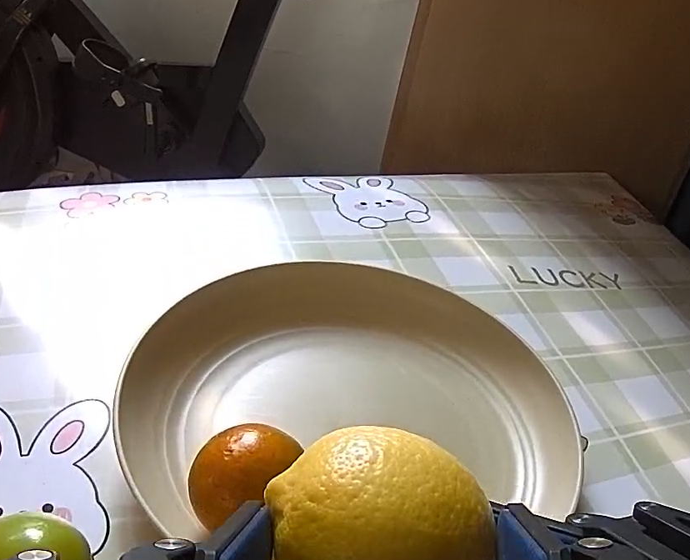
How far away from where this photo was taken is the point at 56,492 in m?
0.216

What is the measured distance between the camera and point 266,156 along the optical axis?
139.8cm

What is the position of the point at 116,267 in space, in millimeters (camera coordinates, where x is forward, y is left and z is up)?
(340, 130, 10)

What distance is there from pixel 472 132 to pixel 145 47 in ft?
2.997

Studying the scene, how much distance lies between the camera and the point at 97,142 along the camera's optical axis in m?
1.060

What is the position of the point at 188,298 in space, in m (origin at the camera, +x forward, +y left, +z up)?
(0.280, 0.071, -0.007)

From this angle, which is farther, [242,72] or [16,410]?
[242,72]

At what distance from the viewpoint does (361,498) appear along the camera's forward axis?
5.20 inches

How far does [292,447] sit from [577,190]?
444 millimetres

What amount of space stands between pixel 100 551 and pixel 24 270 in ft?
0.617

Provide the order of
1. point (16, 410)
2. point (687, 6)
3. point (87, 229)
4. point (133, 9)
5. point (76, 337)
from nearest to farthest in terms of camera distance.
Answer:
point (16, 410) → point (76, 337) → point (87, 229) → point (687, 6) → point (133, 9)

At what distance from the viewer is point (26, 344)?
0.278 m

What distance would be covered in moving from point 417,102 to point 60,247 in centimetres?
38.5

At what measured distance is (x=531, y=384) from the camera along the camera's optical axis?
0.925ft

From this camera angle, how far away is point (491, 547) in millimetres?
136

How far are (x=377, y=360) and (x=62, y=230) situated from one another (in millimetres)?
215

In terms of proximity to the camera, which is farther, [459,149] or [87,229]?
[459,149]

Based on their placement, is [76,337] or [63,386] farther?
[76,337]

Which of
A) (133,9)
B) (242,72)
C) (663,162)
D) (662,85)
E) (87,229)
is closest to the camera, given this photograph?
(87,229)

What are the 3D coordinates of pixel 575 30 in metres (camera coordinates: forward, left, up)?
(0.533, -0.212, 0.244)

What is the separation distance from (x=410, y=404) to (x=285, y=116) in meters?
1.160

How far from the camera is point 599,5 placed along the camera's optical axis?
20.23 inches

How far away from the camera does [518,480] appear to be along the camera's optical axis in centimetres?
24.7
